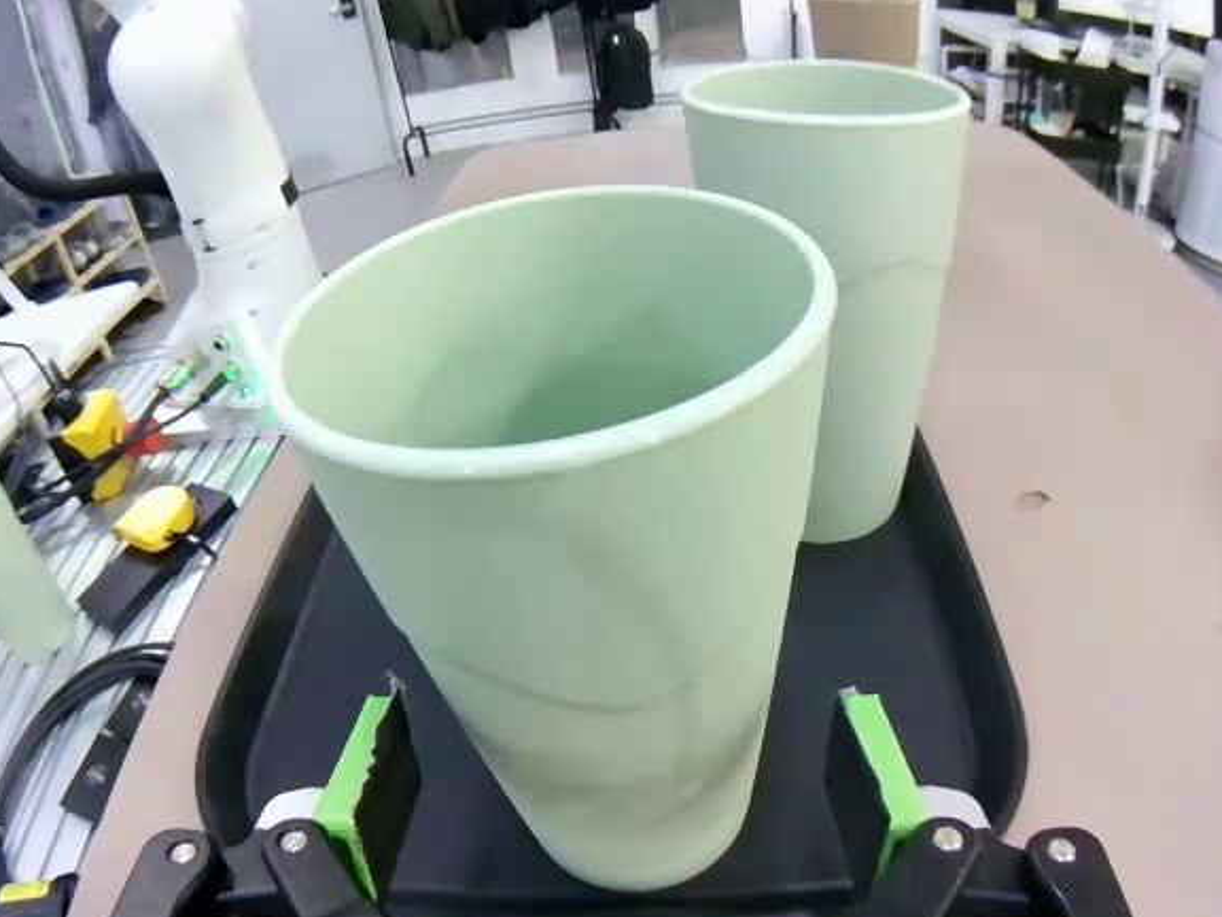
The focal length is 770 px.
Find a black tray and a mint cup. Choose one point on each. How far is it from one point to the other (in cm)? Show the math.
Black tray: pixel (894, 606), depth ≈ 25.5 cm
Mint cup: pixel (550, 398), depth ≈ 17.1 cm
Difference across the image ≈ 12.8 cm
Depth difference = 25.5 − 17.1 = 8.4 cm
Total distance = √(difference across the image² + depth difference²) = √(12.8² + 8.4²) = 15.3 cm
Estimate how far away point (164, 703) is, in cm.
26.1
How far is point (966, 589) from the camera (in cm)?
24.1
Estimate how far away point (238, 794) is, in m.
0.223
